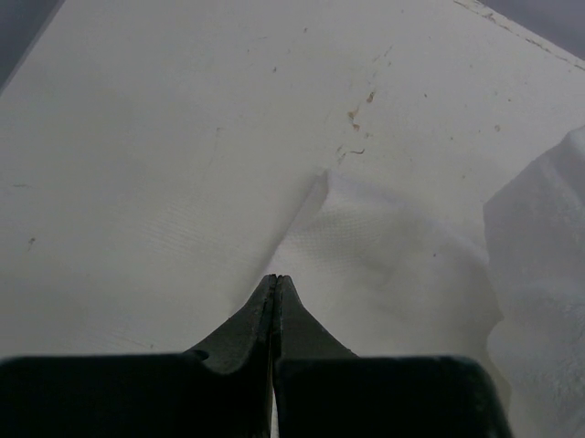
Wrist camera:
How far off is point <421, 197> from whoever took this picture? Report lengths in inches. Looks like 15 inches.
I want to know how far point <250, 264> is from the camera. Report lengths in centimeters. Roughly 32 centimeters.
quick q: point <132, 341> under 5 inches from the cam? No
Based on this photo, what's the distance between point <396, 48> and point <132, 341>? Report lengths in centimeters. The distance is about 41 centimeters.
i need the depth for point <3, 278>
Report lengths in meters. About 0.28 meters.
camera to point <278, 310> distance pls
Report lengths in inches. 4 inches from the camera.
